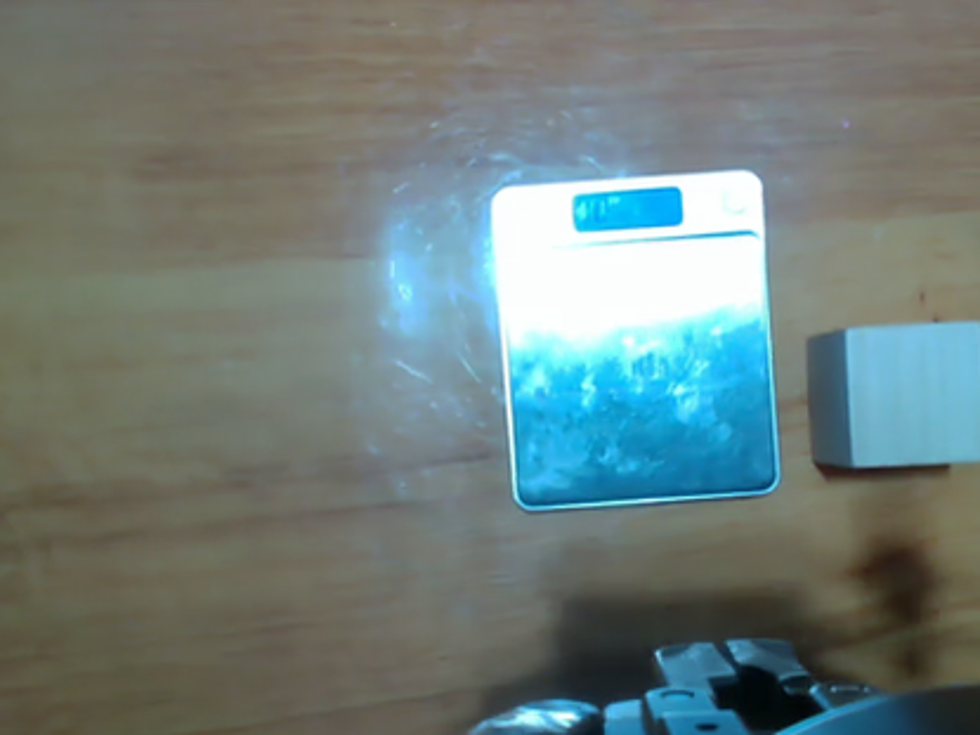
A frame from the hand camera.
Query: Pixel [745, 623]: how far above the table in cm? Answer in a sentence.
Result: Measured up from the table, pixel [745, 623] is at 0.0cm.
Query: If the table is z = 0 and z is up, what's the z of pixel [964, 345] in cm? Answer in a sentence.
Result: Measured up from the table, pixel [964, 345] is at 5.0cm.
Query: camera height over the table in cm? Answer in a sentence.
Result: The lens's height over the table is 43.0cm.
